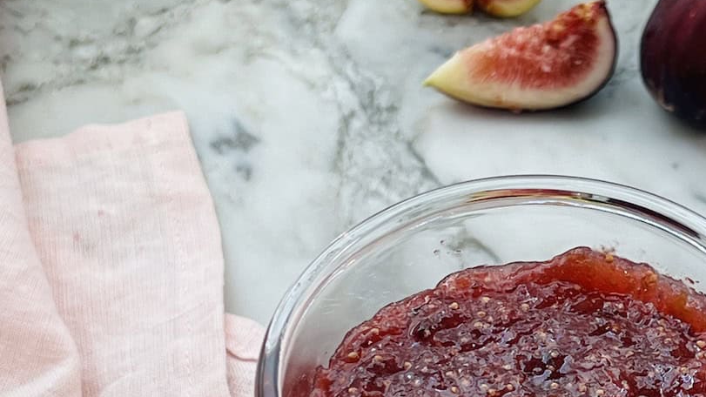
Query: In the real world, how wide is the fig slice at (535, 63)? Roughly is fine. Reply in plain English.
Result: Close to 2 cm.
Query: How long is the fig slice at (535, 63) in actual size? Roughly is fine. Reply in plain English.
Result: Roughly 5 cm.
